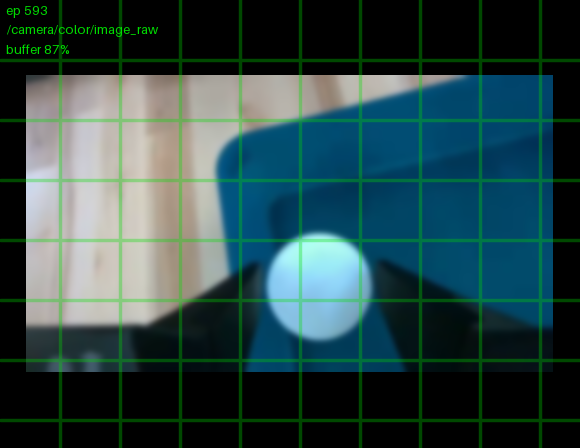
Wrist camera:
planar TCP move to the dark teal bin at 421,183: right: 8.3 centimetres and up: 1.9 centimetres
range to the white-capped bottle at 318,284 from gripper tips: 0.7 centimetres
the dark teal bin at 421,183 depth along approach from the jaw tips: 9.4 centimetres
